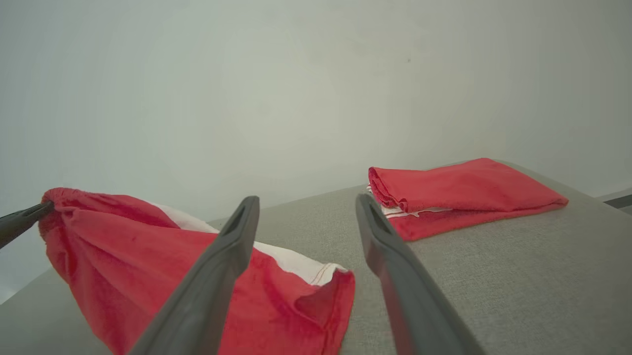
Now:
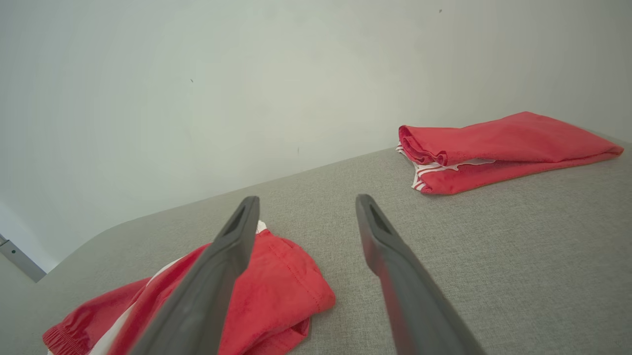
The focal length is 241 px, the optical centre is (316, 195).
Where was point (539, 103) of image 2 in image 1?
[501, 145]
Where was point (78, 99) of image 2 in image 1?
[51, 122]
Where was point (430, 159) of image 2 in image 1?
[394, 203]
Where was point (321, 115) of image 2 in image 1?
[298, 149]
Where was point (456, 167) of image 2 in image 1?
[417, 214]
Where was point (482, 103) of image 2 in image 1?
[448, 144]
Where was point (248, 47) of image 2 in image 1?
[228, 83]
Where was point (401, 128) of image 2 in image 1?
[370, 169]
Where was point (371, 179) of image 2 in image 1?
[340, 219]
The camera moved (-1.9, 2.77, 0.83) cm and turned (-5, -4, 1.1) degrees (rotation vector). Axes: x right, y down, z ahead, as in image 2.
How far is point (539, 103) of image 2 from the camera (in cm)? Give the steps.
In image 1: (501, 145)
Lens distortion: too large to triangulate
Depth by eye ≈ 53.3 cm
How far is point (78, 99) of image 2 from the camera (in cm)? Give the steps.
In image 1: (51, 122)
Lens distortion: too large to triangulate
Depth by eye ≈ 62.6 cm
